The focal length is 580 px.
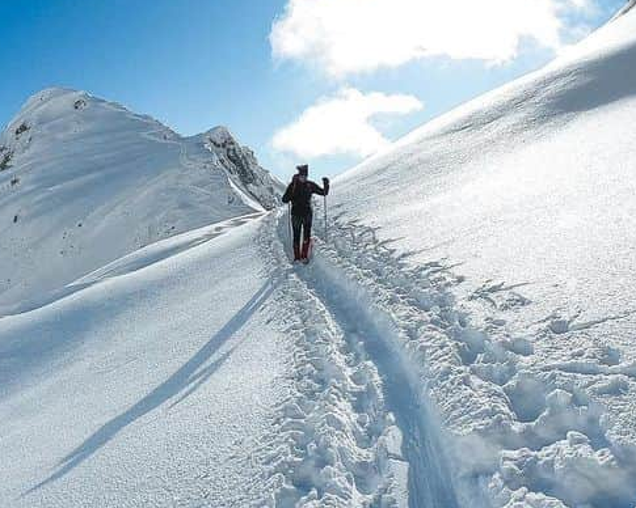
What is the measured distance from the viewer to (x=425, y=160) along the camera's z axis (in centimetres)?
1873

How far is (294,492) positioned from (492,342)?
9.76ft

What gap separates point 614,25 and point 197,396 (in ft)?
120

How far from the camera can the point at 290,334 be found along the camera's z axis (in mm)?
8986

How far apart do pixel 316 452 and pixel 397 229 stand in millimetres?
8027

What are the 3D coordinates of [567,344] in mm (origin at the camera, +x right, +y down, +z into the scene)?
(2461, 863, 6186)

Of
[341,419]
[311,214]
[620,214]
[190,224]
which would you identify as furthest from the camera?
[190,224]

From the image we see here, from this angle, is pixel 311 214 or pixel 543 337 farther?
pixel 311 214

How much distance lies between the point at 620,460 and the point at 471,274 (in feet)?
15.2

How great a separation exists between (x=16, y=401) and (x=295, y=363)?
187 inches

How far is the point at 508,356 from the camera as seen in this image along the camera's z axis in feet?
21.5

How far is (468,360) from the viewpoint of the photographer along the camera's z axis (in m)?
6.85

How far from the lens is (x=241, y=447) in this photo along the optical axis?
19.0ft

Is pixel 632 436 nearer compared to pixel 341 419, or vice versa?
pixel 632 436

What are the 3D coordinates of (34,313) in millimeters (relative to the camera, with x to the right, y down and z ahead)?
(-6813, 1358, 13361)

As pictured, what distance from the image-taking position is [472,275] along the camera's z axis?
9.02m

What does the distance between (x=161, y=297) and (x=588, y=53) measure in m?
19.9

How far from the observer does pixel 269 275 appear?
12.7 metres

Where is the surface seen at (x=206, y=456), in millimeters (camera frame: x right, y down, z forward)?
(-1120, 1922, 5740)

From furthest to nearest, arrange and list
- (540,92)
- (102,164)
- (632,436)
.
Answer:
(102,164)
(540,92)
(632,436)

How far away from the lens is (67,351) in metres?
10.6

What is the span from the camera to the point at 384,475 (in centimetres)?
550

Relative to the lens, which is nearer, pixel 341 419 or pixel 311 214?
pixel 341 419
